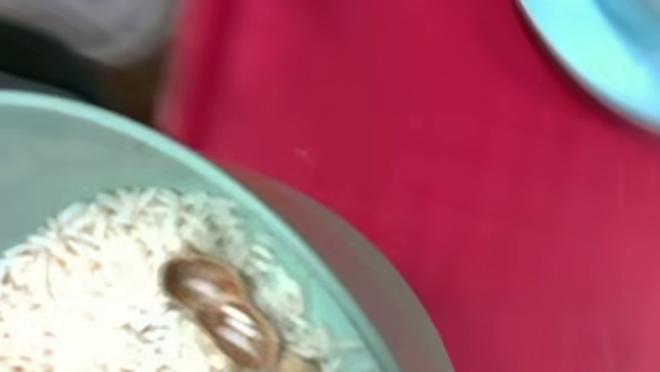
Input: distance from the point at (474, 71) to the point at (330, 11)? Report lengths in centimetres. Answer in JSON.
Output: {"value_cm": 5.6}
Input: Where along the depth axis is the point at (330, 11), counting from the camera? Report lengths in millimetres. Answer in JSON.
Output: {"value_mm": 248}
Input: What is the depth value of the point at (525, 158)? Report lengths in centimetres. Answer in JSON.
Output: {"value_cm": 25.4}
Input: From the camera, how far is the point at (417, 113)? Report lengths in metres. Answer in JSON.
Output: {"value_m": 0.250}
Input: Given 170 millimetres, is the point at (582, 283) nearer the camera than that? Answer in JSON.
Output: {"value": false}
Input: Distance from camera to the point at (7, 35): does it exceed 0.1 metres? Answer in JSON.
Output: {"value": true}
